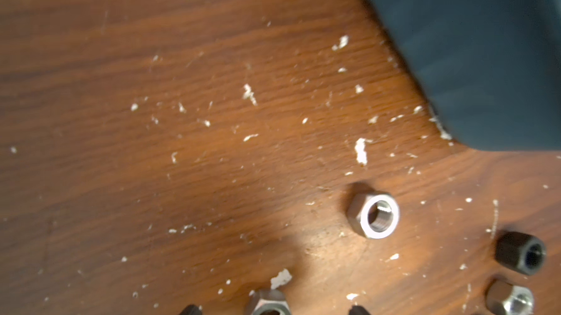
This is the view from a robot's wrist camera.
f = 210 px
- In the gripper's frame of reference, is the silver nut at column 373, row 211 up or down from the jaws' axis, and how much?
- up by 2.0 centimeters
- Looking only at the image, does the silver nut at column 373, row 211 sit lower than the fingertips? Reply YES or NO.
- NO
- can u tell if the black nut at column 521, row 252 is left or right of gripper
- right
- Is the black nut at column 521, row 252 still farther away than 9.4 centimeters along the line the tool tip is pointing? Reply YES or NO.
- NO
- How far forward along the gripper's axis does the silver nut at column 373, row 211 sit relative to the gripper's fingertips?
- about 4.4 centimeters
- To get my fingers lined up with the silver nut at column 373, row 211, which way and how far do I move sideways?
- right by 6.0 centimeters
